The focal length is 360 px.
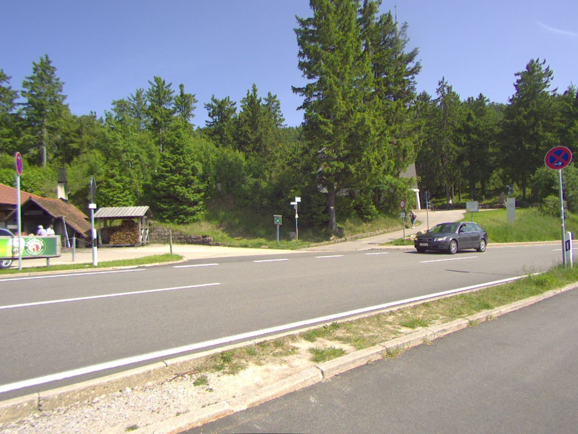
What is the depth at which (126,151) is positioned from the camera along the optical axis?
1165 inches

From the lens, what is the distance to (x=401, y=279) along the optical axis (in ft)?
28.1

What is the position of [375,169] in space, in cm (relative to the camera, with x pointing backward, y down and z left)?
(-2476, -312, -590)

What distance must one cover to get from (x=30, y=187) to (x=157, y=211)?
52.3 ft

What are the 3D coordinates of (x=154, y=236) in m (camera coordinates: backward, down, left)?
(-28.02, 1.50, 10.84)

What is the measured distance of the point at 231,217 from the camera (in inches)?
1147

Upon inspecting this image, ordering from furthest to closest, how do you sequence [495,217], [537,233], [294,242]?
[495,217]
[537,233]
[294,242]

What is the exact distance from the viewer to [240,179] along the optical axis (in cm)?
3247

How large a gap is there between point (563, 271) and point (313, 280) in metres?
6.40

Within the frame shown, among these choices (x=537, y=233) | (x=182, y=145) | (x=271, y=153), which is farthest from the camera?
(x=271, y=153)

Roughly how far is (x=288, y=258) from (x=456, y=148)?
195ft

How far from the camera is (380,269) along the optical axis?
33.6ft

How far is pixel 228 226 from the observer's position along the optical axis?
28.4 m

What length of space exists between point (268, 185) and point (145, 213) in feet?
36.3

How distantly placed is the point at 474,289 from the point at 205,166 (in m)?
29.0

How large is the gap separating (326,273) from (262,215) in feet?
67.4

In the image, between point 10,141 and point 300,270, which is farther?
point 10,141

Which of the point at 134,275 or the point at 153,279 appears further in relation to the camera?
the point at 134,275

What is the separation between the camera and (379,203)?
118 feet

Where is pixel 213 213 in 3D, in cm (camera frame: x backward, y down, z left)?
(-2939, -26, 633)

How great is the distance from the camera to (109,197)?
28736mm

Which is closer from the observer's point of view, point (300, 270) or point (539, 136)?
point (300, 270)

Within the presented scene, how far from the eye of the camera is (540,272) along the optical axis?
30.4 feet
